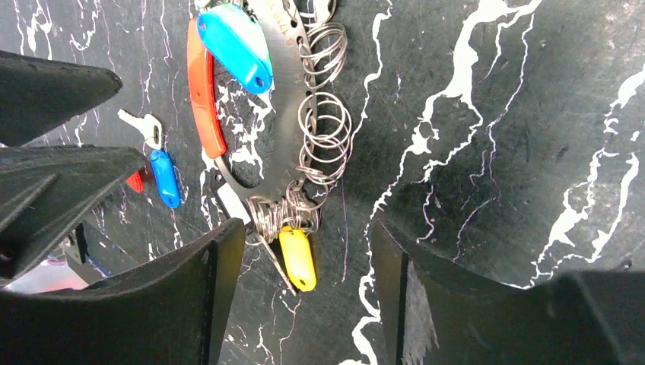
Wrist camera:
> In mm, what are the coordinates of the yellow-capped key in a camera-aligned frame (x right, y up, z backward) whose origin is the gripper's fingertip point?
(-10, -17, -53)
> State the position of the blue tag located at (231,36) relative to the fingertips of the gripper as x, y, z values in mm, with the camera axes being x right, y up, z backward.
(-38, 92, -15)
